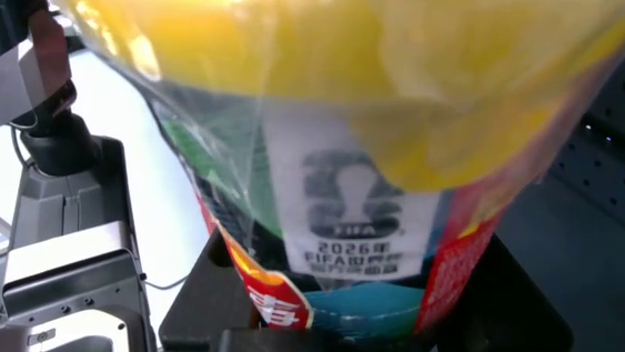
What's the depth of the surface at (36,219) in this frame?
Options: 75.4 cm | 49.6 cm | 174.1 cm | 114.5 cm
49.6 cm
What distance is the surface at (94,213) from the camera at?
Options: 50.2 cm | 30.3 cm
50.2 cm
how far is it the surface at (193,319) to the surface at (129,265)
Options: 45.2 cm | 78.4 cm
45.2 cm
If I drew a straight line from the surface at (94,213) to the surface at (71,295), how long would it be?
Options: 11.1 cm | 49.8 cm | 23.5 cm
11.1 cm
If you stretched a string from the surface at (36,219) straight to the surface at (71,128), how long would it be?
Options: 8.3 cm | 13.4 cm | 5.1 cm | 21.7 cm
13.4 cm
